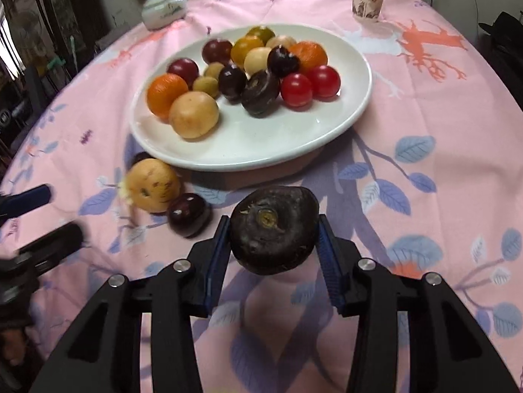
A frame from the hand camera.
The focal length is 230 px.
Please state which is smaller in reality, the large dark fruit near (x=275, y=221) or the dark purple fruit near (x=189, y=211).
The dark purple fruit
Answer right or left: where is the dark purple fruit near (x=189, y=211) relative to the large dark fruit near (x=275, y=221) in the photo?
Left
Moving the large dark fruit near (x=275, y=221) so it sits at the white plate near (x=243, y=142): farther from the camera, or closer to the camera?
Farther
where is the dark purple fruit near (x=189, y=211) relative to the white plate near (x=243, y=142) in camera left/right, up/down, forward/back terms?
Left by 0.030 meters, down by 0.050 meters, back by 0.053 meters
